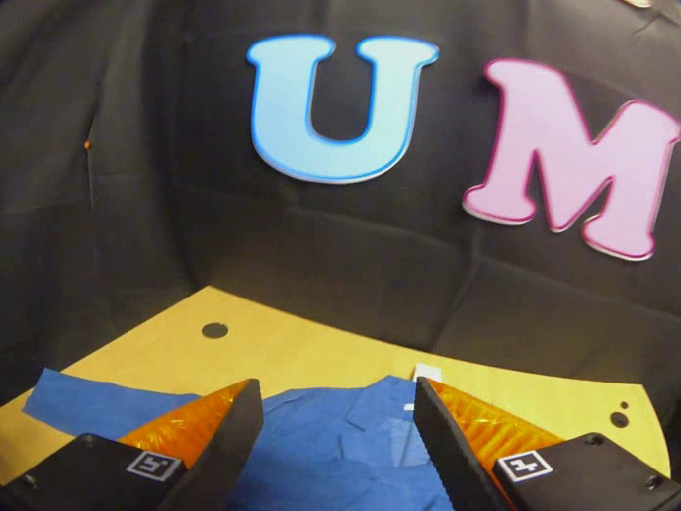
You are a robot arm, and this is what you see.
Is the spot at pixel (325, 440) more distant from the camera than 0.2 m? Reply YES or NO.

YES

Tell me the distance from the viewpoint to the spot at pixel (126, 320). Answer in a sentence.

The depth of the spot at pixel (126, 320) is 0.630 m.

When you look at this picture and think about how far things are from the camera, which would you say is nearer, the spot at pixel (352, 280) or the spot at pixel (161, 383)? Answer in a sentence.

Of the spot at pixel (352, 280) and the spot at pixel (161, 383), the one in front from the camera's view is the spot at pixel (161, 383).

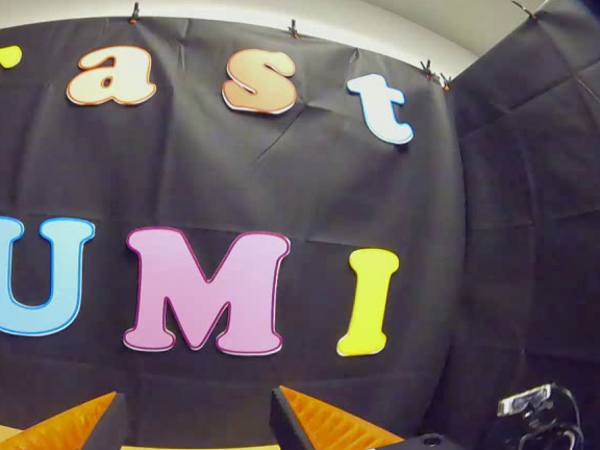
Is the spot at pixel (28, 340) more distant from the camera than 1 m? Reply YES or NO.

NO

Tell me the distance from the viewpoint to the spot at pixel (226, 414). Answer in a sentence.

The depth of the spot at pixel (226, 414) is 0.663 m.

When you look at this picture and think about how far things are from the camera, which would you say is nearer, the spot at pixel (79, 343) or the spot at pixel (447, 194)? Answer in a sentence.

Of the spot at pixel (79, 343) and the spot at pixel (447, 194), the one in front from the camera's view is the spot at pixel (79, 343).

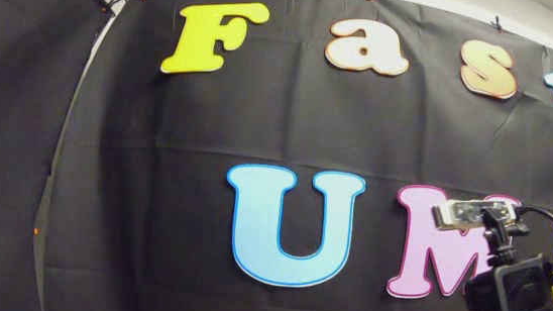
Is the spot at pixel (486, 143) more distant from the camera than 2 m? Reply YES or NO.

NO

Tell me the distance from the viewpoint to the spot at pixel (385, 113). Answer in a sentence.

The depth of the spot at pixel (385, 113) is 0.840 m.

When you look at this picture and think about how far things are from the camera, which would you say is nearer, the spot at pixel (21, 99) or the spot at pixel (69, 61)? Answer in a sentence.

Of the spot at pixel (21, 99) and the spot at pixel (69, 61), the one in front from the camera's view is the spot at pixel (21, 99).

